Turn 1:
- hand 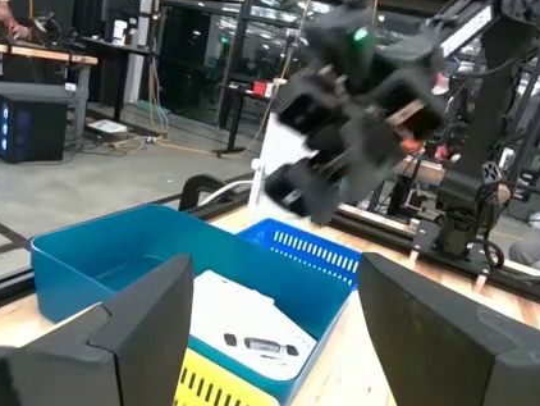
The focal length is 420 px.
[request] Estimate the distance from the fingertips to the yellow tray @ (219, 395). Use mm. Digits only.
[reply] 195
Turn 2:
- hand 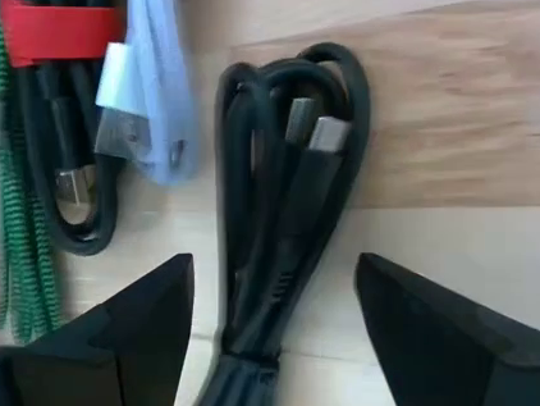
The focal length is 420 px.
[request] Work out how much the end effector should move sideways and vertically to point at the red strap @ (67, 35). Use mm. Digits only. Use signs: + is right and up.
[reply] [-57, 59]
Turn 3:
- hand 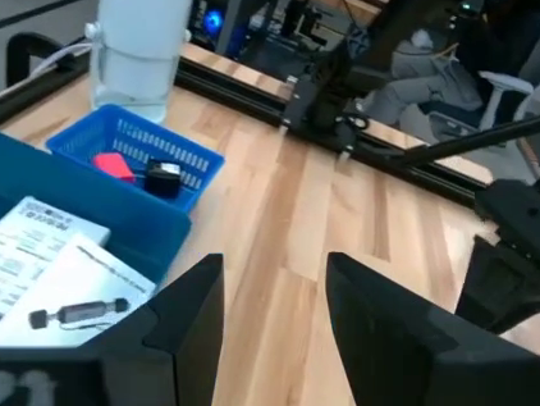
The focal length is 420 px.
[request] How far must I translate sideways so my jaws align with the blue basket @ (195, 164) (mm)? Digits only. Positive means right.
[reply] -66
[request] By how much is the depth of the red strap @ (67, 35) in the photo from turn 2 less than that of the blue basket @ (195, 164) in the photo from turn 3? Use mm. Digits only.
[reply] 369
